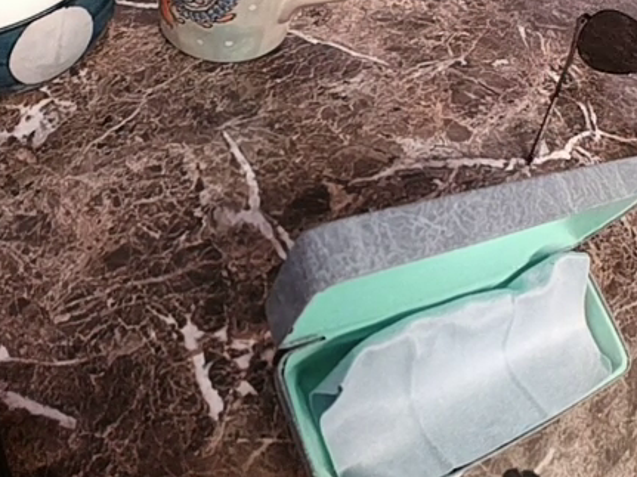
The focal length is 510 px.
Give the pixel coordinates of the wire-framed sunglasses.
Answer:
(622, 40)

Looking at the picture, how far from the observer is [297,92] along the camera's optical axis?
0.254 m

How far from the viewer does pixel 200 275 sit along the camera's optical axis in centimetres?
20.2

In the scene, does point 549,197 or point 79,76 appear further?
point 79,76

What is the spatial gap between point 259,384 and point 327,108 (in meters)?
0.141

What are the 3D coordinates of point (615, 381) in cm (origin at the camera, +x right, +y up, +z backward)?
(15.2, -7.4, -22.3)

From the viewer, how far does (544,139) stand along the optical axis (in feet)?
0.928

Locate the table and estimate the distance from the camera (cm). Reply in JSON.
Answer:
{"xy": [79, 206], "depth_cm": 20.2}

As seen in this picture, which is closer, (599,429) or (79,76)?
(599,429)

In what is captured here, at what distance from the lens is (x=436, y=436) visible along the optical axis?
18.6cm

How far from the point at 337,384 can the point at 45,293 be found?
4.75 inches

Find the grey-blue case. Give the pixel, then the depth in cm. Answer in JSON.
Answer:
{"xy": [448, 228], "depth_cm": 13.4}

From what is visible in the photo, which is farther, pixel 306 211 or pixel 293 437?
pixel 306 211

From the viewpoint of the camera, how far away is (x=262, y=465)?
0.575 feet

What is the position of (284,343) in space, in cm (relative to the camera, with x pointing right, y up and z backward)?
(-1.1, -3.5, -16.8)

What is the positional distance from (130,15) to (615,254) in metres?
0.309

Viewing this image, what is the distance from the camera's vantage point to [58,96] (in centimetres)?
22.3

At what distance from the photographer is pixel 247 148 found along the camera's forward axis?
0.233m

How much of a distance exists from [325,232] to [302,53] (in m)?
0.174

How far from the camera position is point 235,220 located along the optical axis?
0.216 meters
